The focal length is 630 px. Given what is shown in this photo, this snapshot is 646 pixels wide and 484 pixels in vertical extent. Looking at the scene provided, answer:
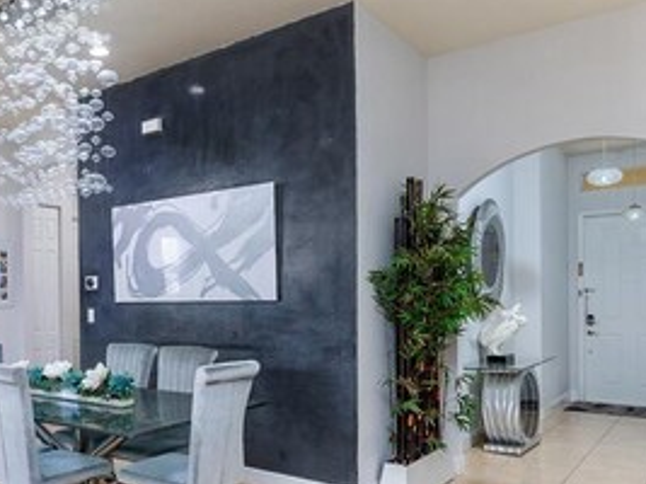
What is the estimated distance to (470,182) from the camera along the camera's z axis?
16.1 feet

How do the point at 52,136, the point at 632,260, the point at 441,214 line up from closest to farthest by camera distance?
1. the point at 52,136
2. the point at 441,214
3. the point at 632,260

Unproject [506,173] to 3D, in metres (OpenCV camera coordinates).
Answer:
(1.72, -0.65, 7.19)

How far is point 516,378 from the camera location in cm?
577

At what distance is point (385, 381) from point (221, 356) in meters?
1.11

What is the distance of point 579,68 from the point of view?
4.67 meters

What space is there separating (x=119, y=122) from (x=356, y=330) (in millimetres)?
2614

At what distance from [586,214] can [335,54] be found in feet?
17.6

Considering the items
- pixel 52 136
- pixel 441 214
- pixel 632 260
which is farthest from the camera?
pixel 632 260

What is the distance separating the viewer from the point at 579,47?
4670mm

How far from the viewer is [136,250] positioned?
484 cm

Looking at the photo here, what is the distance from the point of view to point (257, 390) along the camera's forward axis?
4263 millimetres

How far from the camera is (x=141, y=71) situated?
4.85 meters

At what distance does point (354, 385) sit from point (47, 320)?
4.04 metres

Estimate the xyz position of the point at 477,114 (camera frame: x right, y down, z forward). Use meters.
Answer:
(0.99, -0.86, 4.96)

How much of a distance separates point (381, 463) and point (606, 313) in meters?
5.11

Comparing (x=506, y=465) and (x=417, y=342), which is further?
(x=506, y=465)

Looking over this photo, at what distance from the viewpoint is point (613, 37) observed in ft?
15.1

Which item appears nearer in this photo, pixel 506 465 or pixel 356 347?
pixel 356 347

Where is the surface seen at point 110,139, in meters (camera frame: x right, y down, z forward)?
(-1.79, -0.86, 5.08)

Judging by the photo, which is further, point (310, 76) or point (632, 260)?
point (632, 260)

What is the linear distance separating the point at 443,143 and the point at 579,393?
4732mm

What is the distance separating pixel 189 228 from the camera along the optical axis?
4.61 meters
